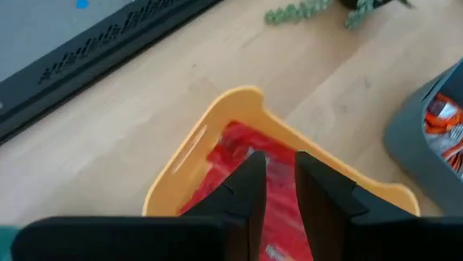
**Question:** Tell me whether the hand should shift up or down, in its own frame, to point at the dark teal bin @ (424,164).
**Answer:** down

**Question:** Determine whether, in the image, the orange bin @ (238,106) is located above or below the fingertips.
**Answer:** above

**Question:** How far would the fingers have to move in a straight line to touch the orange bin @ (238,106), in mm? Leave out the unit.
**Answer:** 138

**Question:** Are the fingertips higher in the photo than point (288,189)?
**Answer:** yes

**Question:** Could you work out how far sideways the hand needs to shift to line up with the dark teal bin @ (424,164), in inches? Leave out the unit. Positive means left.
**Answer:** -6.3

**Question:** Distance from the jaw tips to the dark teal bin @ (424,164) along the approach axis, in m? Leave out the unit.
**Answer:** 0.145

